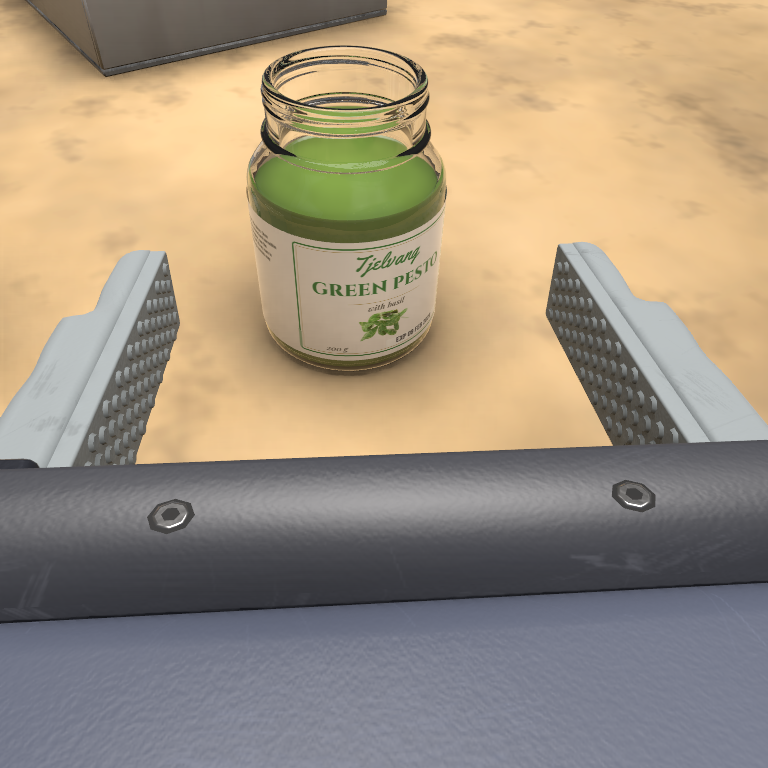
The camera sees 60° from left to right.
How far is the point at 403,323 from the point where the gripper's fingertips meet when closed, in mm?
51

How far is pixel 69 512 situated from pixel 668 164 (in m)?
0.332

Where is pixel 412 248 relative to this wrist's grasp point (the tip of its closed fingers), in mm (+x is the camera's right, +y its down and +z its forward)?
(13, -15, 31)

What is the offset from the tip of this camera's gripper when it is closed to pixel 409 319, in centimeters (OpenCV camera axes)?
(1.3, 0.4, 5.1)

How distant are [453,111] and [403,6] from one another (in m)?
0.171

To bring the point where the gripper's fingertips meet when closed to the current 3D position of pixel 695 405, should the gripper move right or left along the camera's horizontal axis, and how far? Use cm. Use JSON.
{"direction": "right", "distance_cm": 5.4}

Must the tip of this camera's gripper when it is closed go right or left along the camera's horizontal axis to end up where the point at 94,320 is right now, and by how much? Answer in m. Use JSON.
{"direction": "left", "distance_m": 0.050}

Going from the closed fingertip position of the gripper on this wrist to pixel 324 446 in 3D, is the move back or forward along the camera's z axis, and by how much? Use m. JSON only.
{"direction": "forward", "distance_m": 0.039}

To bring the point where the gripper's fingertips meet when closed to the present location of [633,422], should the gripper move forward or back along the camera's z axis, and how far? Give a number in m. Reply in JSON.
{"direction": "back", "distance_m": 0.043}

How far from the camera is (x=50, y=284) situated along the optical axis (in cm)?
25.1

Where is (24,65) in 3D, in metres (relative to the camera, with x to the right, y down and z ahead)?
(-0.210, -0.186, 0.391)

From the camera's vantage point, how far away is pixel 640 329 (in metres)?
0.126

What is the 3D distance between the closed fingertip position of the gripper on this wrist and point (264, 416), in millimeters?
67

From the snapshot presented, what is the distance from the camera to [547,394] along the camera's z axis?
218 millimetres

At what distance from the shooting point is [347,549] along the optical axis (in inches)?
2.66

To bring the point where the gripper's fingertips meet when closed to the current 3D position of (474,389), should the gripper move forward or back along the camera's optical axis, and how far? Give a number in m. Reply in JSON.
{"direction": "forward", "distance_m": 0.057}

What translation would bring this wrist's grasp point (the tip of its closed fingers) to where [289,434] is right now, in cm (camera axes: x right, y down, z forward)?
(-2.4, 4.0, 4.2)

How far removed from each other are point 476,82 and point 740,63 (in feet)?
0.574

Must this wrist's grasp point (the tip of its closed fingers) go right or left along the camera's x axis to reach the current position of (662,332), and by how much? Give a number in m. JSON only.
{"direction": "right", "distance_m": 0.057}

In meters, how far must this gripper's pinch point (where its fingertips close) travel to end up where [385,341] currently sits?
0.052
